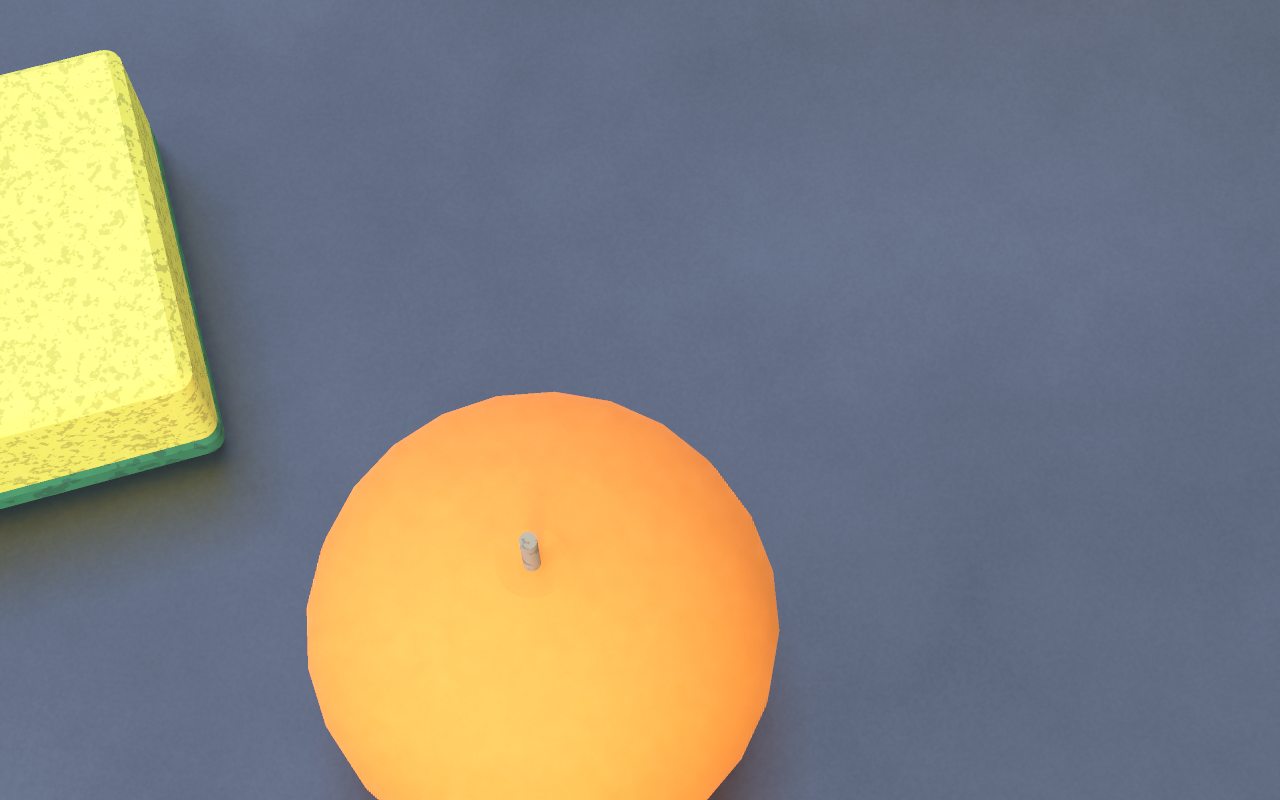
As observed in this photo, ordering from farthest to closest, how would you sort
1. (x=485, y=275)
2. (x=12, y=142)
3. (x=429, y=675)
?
(x=485, y=275) → (x=12, y=142) → (x=429, y=675)

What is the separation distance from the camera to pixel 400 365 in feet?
1.278

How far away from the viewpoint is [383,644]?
1.015ft

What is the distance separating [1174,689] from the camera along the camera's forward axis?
367 mm

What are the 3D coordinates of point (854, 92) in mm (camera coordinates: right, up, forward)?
(40, 57, 409)

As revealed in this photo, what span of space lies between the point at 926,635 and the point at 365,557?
10.5 cm

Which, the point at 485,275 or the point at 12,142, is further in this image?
the point at 485,275

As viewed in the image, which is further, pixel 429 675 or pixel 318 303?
pixel 318 303

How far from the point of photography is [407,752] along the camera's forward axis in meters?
0.311

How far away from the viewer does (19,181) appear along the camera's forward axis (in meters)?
0.368

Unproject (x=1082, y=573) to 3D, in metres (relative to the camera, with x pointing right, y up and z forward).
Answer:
(0.075, -0.029, 0.374)

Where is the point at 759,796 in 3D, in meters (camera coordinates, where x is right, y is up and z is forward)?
(0.020, -0.065, 0.361)

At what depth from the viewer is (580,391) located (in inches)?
15.25

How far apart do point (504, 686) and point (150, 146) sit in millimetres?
138

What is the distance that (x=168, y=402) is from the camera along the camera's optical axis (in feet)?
1.177

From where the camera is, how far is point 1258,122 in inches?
15.97

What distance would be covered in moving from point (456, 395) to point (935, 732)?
0.101 m

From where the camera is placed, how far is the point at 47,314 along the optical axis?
359 millimetres

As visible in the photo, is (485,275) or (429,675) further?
(485,275)

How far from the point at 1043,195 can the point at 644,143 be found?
73 mm

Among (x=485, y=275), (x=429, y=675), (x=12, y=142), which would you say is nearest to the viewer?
(x=429, y=675)

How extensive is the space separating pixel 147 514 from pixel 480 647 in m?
0.099

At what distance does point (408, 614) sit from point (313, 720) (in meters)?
0.066
